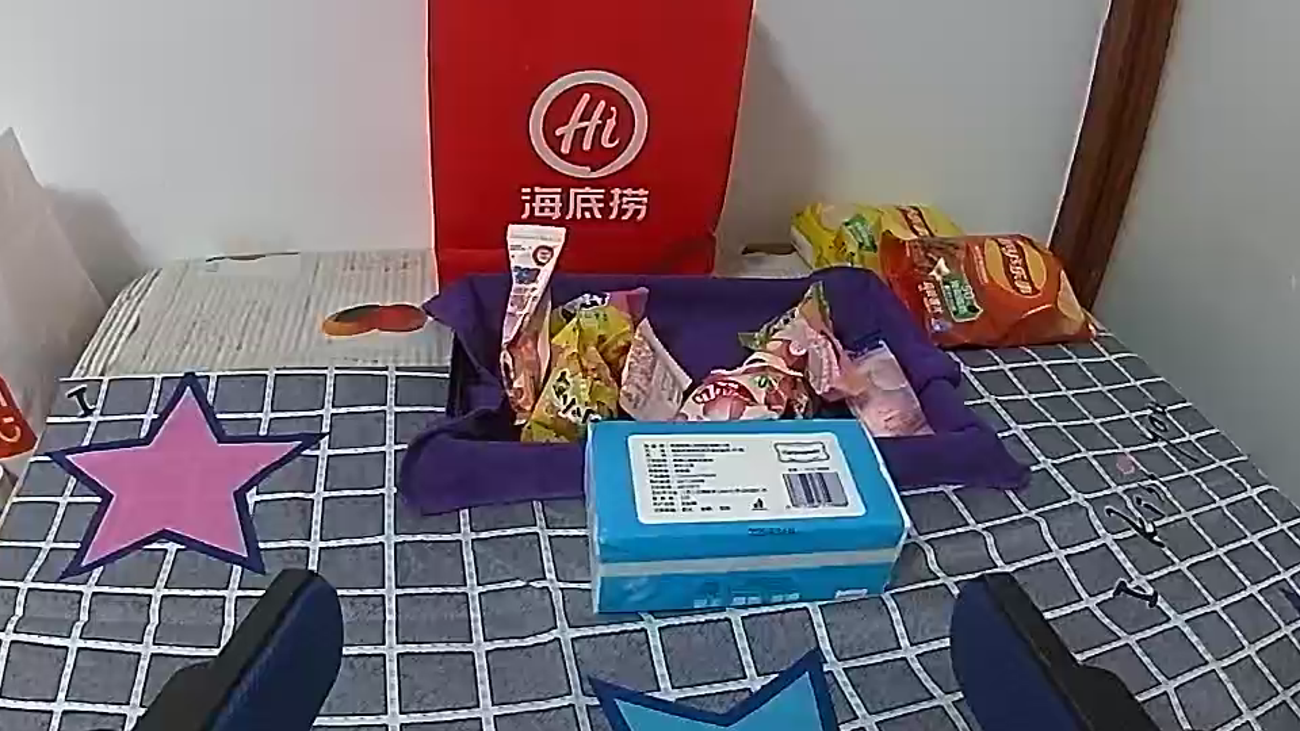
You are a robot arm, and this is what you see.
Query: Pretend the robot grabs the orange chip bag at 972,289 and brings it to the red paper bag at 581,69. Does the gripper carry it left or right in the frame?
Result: left
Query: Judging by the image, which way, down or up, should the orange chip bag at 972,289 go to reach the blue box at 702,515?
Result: down
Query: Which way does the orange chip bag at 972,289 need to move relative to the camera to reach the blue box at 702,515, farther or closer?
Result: closer
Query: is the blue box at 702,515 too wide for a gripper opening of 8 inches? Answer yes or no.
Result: no
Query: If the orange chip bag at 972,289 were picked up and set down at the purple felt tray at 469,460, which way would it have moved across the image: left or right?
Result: left
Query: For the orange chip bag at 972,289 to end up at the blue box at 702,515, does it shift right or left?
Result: left
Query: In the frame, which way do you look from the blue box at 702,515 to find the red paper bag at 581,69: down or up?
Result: up
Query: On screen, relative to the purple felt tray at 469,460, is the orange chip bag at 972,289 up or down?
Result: up
